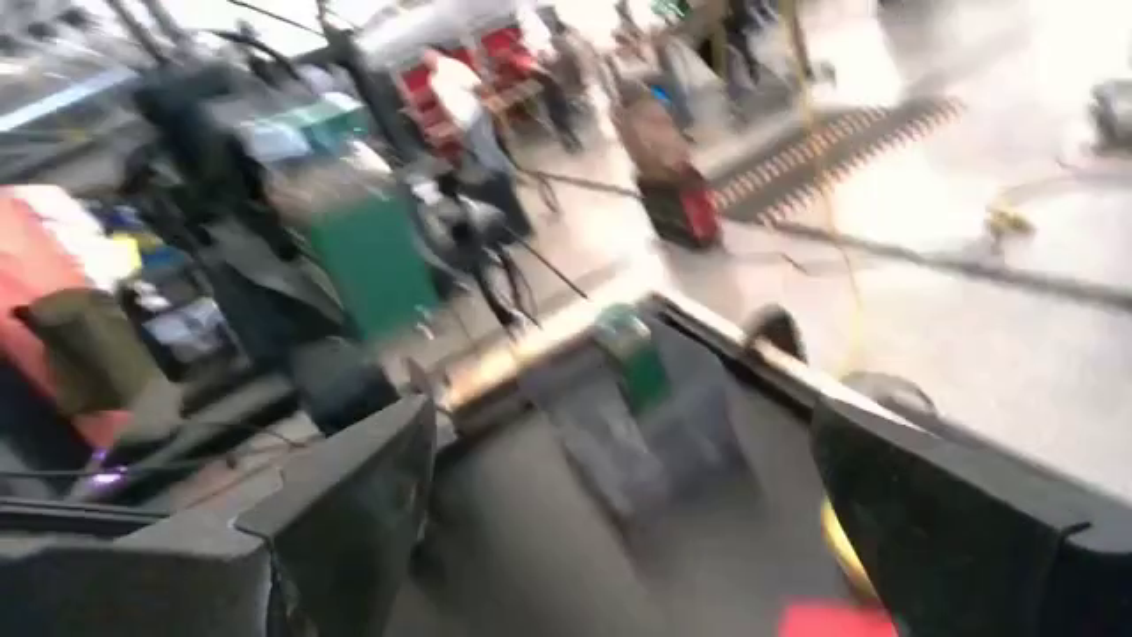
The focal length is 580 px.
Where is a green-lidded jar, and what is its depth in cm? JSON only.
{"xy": [623, 335], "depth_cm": 53.3}
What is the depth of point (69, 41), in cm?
315.0
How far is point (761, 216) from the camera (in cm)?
278.4
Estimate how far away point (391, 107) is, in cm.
128.3
